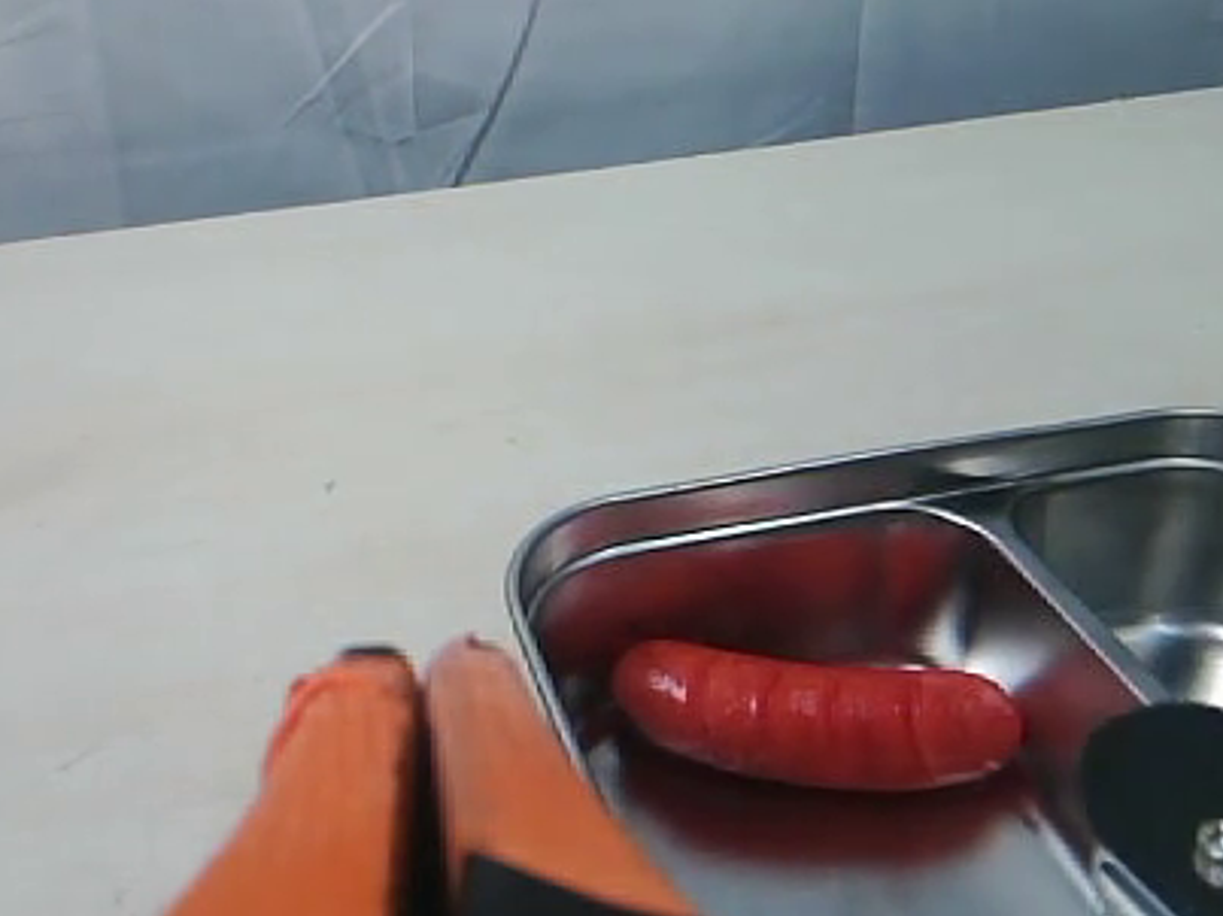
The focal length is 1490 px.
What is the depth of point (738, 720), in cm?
35.2
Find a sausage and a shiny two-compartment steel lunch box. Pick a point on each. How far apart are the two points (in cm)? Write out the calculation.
Sausage: at (826, 726), depth ≈ 34.9 cm
Shiny two-compartment steel lunch box: at (1097, 565), depth ≈ 39.4 cm
Difference across the image ≈ 8.9 cm
Depth difference = 39.4 − 34.9 = 4.5 cm
Distance = √(difference across the image² + depth difference²) = √(8.9² + 4.5²) = 10.0 cm
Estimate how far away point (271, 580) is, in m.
0.446
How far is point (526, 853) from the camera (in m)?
0.084
